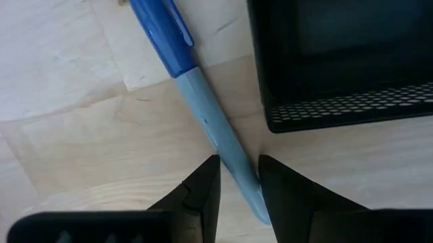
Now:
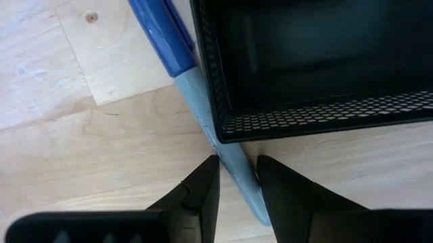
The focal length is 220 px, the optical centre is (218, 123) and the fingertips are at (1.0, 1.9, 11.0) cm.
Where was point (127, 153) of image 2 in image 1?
[158, 140]
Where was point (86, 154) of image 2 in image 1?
[117, 141]
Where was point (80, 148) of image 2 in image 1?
[112, 135]
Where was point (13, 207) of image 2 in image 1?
[50, 191]
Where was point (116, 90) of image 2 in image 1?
[146, 76]
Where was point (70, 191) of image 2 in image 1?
[102, 177]
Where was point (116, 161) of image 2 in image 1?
[147, 148]
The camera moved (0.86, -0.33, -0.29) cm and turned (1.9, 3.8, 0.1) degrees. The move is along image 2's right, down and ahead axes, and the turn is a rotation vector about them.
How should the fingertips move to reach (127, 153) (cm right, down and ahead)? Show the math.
In image 1: (158, 140)
Lens distortion: small
Corrected for the turn = (158, 140) rotated by (-1.9, -3.8, -0.1) degrees = (142, 148)
Parallax in x = 142 - 127 = 15 px
Pixels from centre = 142 - 218 = -76 px
Depth = (focal length × move right - pixels from centre × move ahead) / parallax = (220 × 0.86 - (-76) × (-0.29)) / 15 = (189.2 - 22.04) / 15 = 167.16 / 15 = 11.1 cm
Right of the camera = (x - centre x) × depth / focal length = (127 - 218) × 11.1 / 220 = -4.6 cm
Down from the camera = (y - centre y) × depth / focal length = (153 - 123) × 11.1 / 220 = 1.5 cm
Offset = (right, down, depth) - fingertips = (-4.6, 1.5, 11.1) - (1.0, 1.9, 11.0) = (-5.6, -0.4, 0.1) cm
Would closing now pinch that exact spot? no
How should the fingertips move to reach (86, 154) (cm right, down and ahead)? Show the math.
In image 1: (117, 141)
Lens distortion: small, but there's too little parallax to triangulate reliably
Depth by eye ≈ 11.6 cm
Right of the camera = (x - centre x) × depth / focal length = (86 - 218) × 11.6 / 220 = -7.0 cm
Down from the camera = (y - centre y) × depth / focal length = (154 - 123) × 11.6 / 220 = 1.6 cm
Offset = (right, down, depth) - fingertips = (-7.0, 1.6, 11.6) - (1.0, 1.9, 11.0) = (-8.0, -0.3, 0.6) cm
Would closing now pinch that exact spot? no
